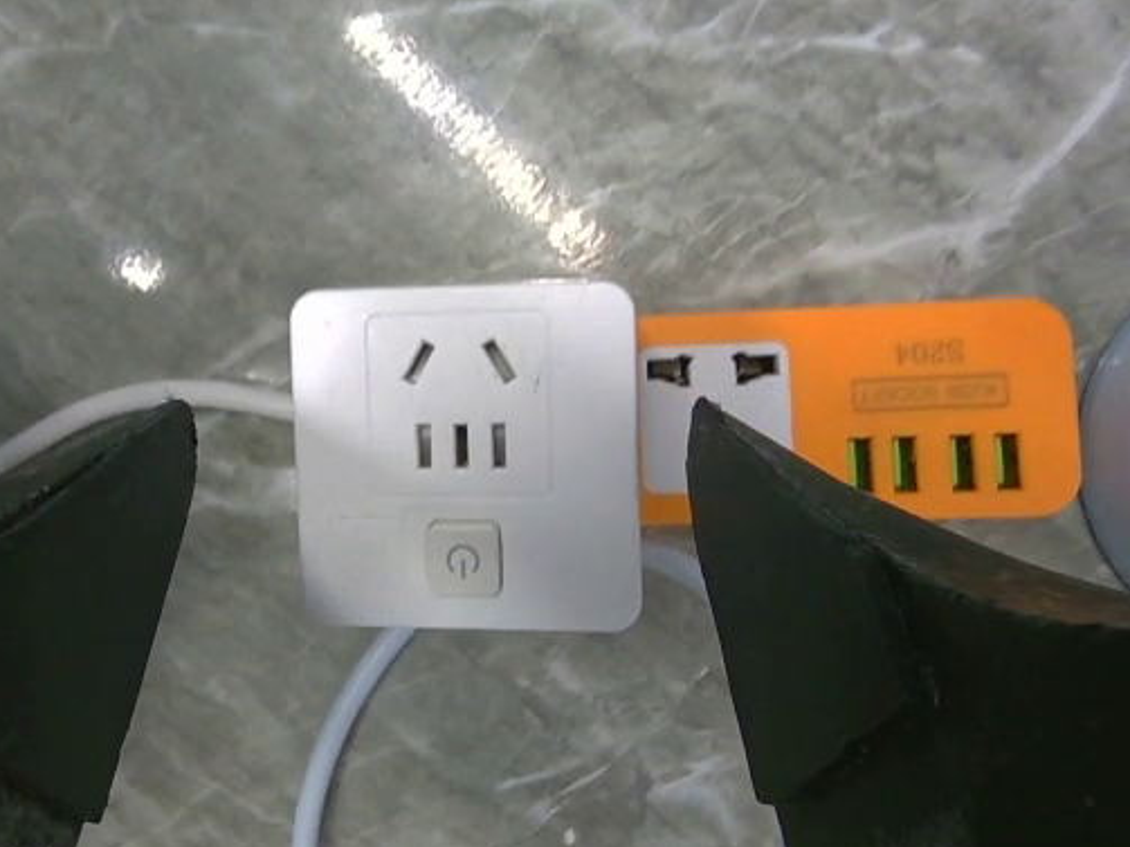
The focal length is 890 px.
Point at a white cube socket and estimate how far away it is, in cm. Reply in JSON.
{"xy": [466, 432], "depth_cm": 14.9}
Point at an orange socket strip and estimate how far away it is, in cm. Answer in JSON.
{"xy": [935, 405], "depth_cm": 19.6}
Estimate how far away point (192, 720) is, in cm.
25.0
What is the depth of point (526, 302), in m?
0.147
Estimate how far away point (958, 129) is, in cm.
22.6
